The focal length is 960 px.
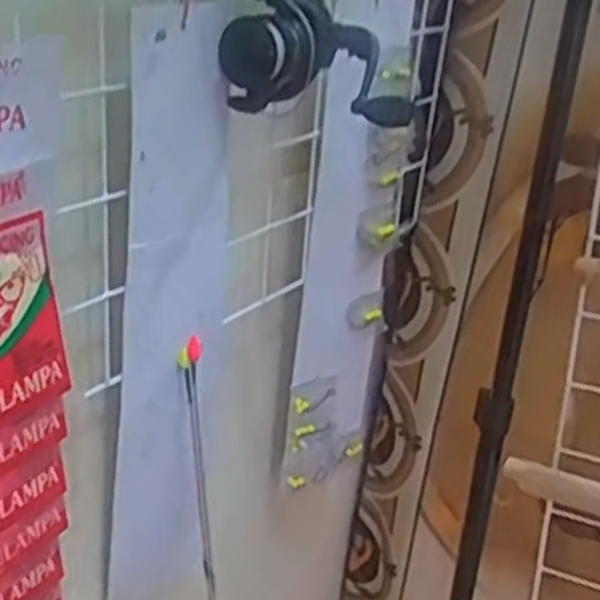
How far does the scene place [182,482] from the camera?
0.665 metres

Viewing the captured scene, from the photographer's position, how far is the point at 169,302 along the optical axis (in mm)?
615

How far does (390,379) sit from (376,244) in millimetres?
233

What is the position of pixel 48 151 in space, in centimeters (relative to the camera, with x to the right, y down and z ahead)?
(-12.4, -7.3, 47.4)

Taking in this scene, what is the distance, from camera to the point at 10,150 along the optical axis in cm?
46.1

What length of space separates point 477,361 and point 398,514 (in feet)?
0.754

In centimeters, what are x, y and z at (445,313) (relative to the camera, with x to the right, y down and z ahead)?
(13.6, 1.4, 91.8)

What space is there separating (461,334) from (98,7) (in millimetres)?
507

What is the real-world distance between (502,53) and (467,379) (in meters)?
0.281

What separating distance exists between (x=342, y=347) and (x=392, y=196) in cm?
13.1

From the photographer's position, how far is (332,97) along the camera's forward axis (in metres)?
0.708

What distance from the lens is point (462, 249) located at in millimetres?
902

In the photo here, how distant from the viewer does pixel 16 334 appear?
1.554 feet

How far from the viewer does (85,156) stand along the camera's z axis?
0.535 metres

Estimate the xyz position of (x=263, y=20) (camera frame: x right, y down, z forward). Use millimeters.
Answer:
(-22, -160, 569)

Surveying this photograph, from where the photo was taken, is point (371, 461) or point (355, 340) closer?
point (355, 340)

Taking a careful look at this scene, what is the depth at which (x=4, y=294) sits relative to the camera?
0.465 m

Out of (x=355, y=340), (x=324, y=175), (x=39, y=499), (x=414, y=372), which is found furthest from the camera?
(x=414, y=372)

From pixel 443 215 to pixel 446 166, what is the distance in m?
0.045

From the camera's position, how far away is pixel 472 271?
35.23 inches

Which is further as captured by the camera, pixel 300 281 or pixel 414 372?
pixel 414 372

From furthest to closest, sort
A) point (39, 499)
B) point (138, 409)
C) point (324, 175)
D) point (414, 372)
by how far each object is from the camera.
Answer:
point (414, 372), point (324, 175), point (138, 409), point (39, 499)
